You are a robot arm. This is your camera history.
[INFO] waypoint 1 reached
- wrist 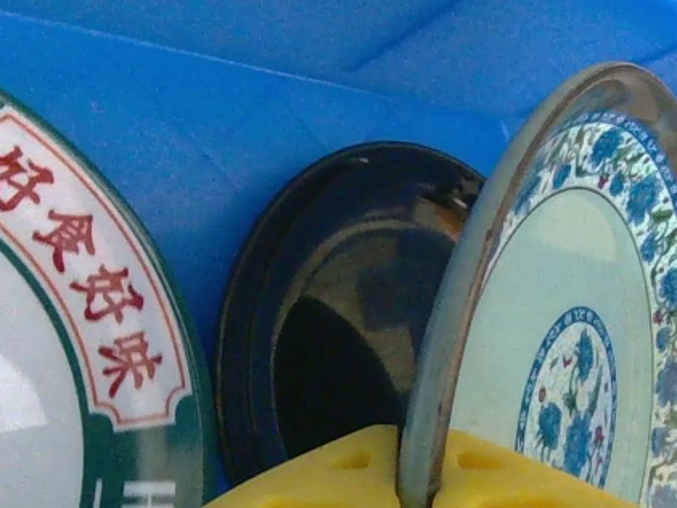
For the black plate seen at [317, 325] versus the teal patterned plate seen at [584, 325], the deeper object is the black plate.
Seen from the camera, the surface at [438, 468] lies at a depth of 74 millimeters.
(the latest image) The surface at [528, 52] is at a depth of 202 millimeters.
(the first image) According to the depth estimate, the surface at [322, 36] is 181 millimeters from the camera.
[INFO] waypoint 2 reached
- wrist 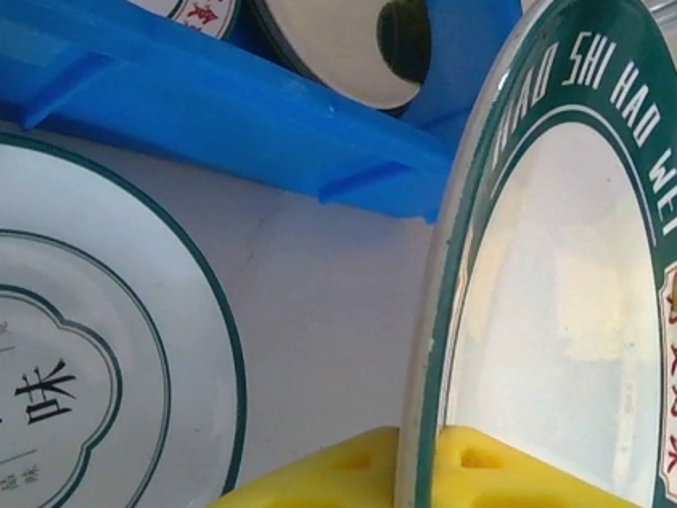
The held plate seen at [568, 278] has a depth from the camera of 156 millimeters.
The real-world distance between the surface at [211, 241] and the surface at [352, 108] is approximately 102 millimeters.
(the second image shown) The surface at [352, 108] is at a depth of 236 millimeters.
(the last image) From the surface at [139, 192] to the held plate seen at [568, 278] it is 172 millimeters.
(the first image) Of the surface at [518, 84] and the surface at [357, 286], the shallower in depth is the surface at [357, 286].
